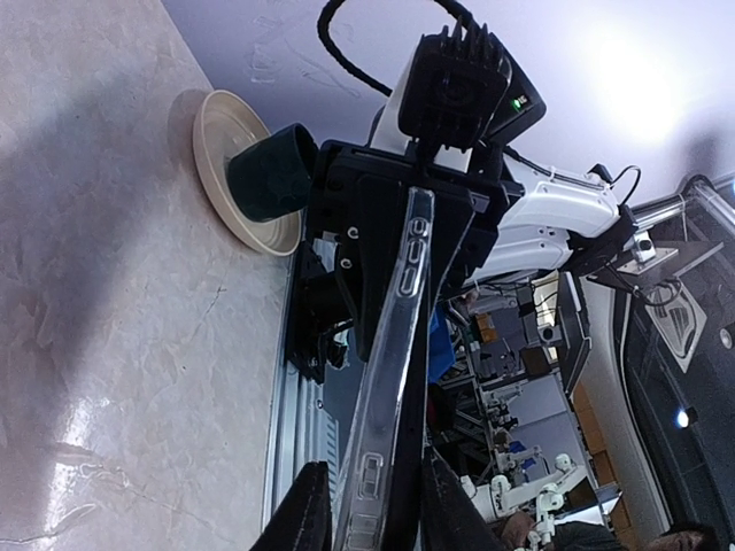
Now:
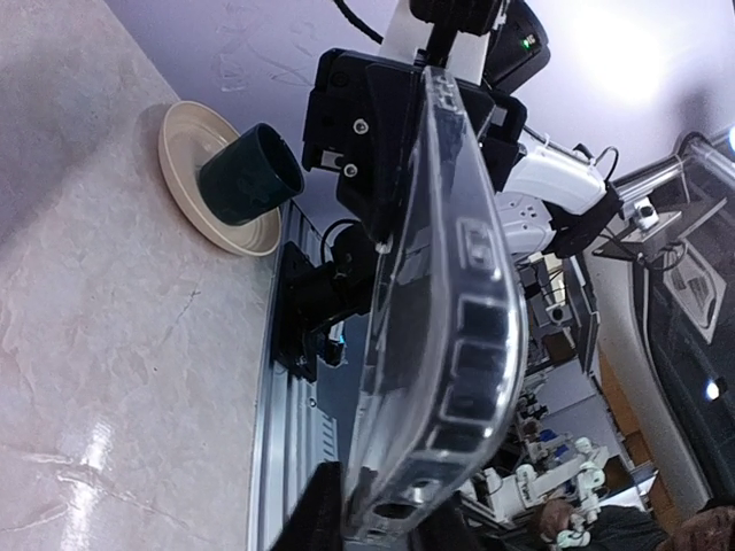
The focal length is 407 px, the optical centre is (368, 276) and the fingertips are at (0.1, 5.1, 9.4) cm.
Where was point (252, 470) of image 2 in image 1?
[266, 469]
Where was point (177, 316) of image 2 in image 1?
[204, 313]
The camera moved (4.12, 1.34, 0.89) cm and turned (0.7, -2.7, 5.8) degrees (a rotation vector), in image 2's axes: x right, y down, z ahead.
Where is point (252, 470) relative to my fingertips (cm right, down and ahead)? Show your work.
In image 1: (266, 469)
Lens distortion: too large to triangulate
Depth ≈ 29.5 cm
Right of the camera ≈ -9.5 cm
Down from the camera ≈ 15.7 cm
Offset = (right, down, depth) − fingertips = (-9.5, 15.7, 29.5) − (0.1, 5.1, 9.4) = (-9.6, 10.6, 20.1) cm
Would closing now pinch that exact spot? no
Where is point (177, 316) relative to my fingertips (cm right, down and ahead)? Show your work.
In image 1: (204, 313)
Lens distortion: too large to triangulate
Depth ≈ 30.1 cm
Right of the camera ≈ -15.4 cm
Down from the camera ≈ 3.2 cm
Offset = (right, down, depth) − fingertips = (-15.4, 3.2, 30.1) − (0.1, 5.1, 9.4) = (-15.5, -1.9, 20.7) cm
Would closing now pinch that exact spot? no
